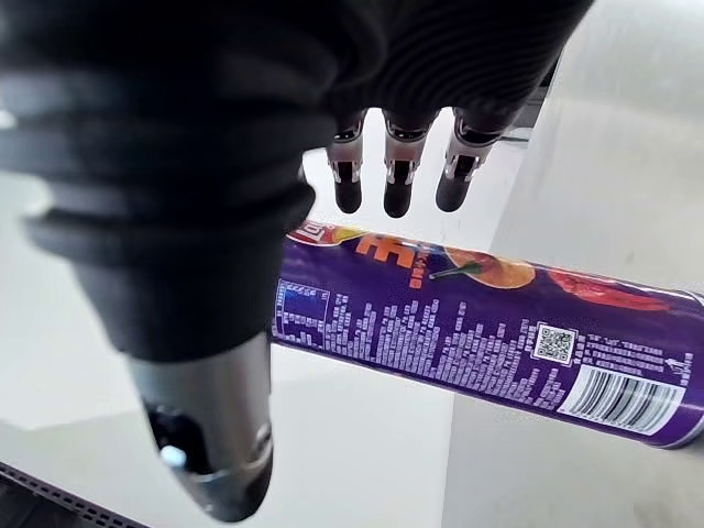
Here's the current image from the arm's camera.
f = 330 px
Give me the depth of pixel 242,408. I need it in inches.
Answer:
2.7
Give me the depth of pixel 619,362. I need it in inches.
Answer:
4.5
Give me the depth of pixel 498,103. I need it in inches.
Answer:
3.2
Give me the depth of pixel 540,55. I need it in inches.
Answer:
2.7
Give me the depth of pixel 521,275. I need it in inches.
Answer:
4.8
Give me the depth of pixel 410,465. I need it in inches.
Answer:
21.6
